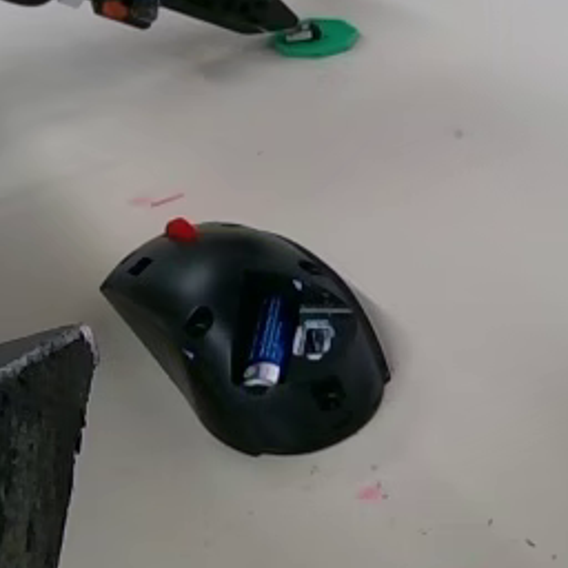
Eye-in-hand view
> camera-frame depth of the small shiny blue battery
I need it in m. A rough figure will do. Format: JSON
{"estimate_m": 0.26}
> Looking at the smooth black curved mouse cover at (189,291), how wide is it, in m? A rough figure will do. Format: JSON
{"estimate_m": 0.06}
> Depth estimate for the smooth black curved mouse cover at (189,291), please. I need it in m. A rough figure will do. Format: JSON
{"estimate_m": 0.27}
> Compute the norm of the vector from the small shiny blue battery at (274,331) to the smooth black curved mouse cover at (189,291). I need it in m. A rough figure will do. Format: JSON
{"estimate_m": 0.03}
